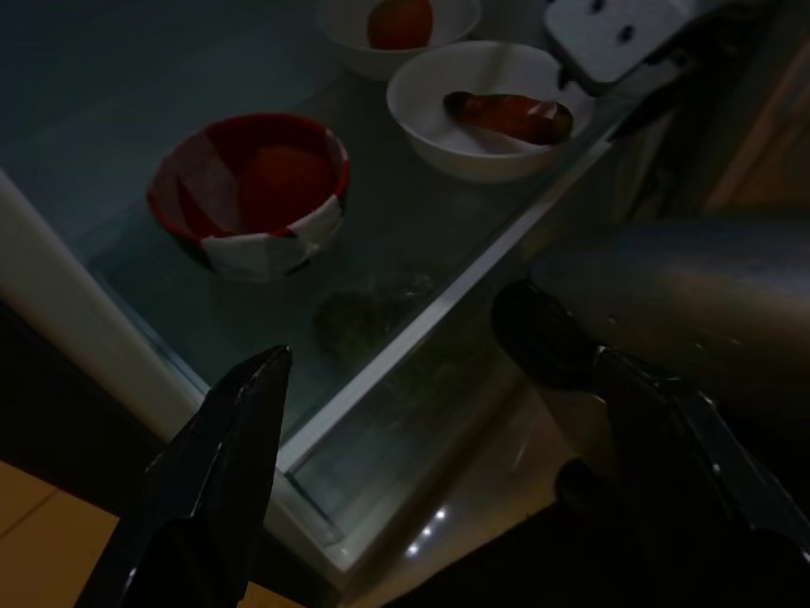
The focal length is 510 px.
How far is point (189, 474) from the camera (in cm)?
6.8
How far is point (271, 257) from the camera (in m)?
0.351
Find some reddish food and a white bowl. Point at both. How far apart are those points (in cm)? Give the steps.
Reddish food: pixel (400, 24), depth ≈ 46.4 cm
White bowl: pixel (482, 69), depth ≈ 45.0 cm
Offset across the image ≈ 8.7 cm
Depth offset = 46.4 - 45.0 = 1.4 cm
Straight-line distance = sqrt(offset across the image^2 + depth offset^2) = sqrt(8.7^2 + 1.4^2) = 8.8 cm
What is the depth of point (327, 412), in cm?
30.6
